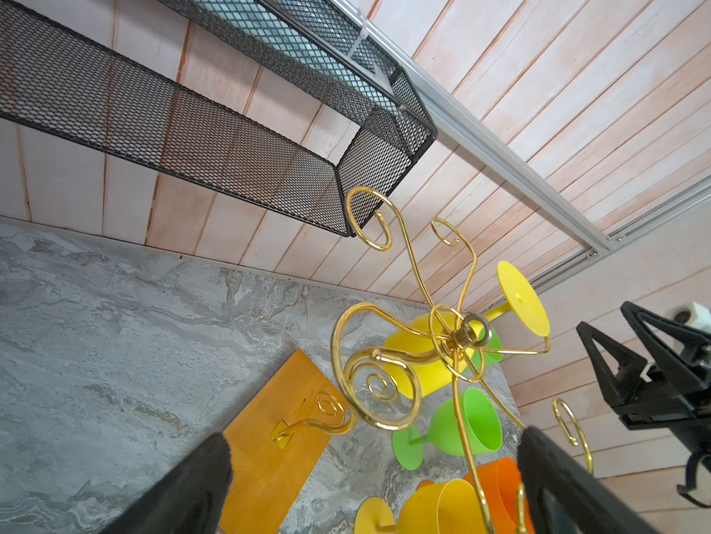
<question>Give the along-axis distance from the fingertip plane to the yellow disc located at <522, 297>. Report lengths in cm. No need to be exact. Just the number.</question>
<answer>18</answer>
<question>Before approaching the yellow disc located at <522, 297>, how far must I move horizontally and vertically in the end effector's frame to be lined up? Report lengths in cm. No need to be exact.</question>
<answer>right 14, down 6</answer>
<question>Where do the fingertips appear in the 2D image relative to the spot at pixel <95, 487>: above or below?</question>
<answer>above</answer>
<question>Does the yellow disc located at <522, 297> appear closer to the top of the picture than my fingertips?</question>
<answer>yes</answer>
